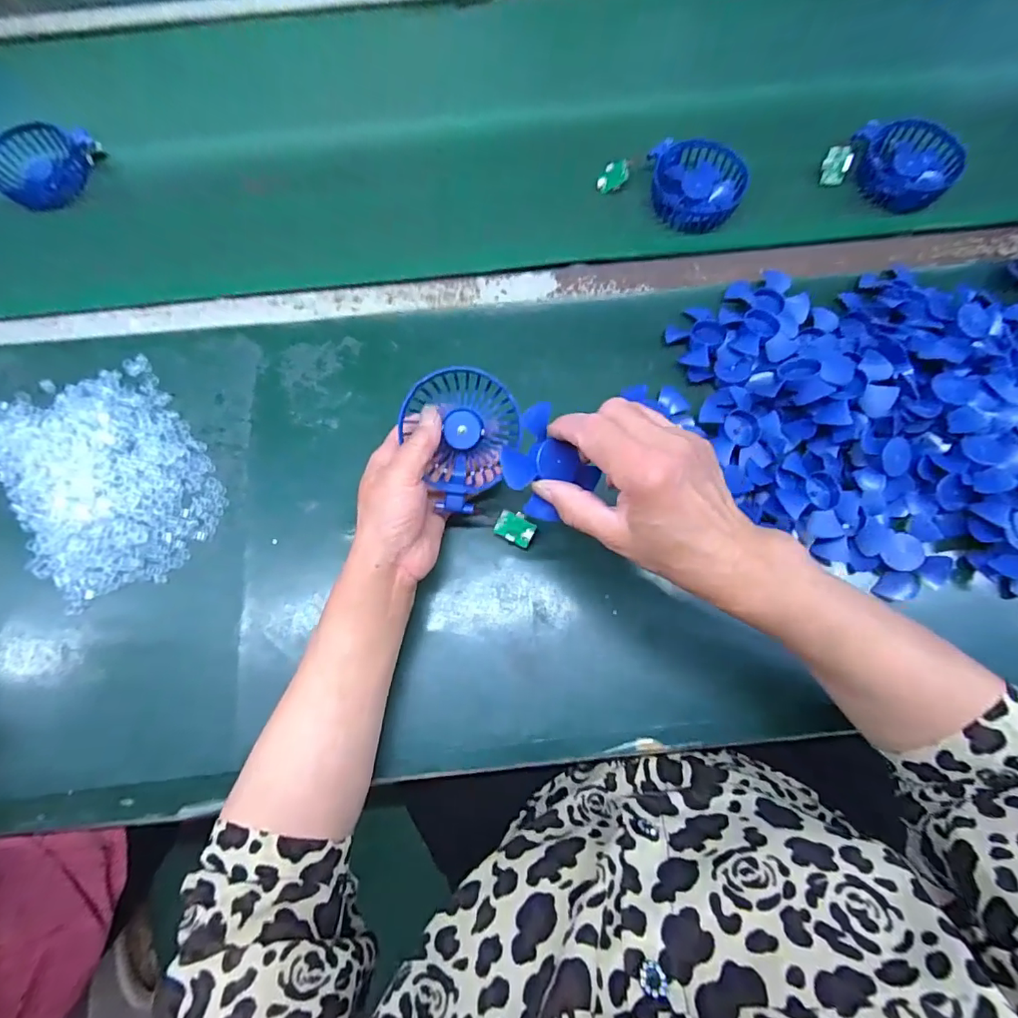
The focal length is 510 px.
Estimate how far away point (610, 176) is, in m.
0.518
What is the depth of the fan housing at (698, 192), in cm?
50.8
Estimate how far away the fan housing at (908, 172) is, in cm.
51.1
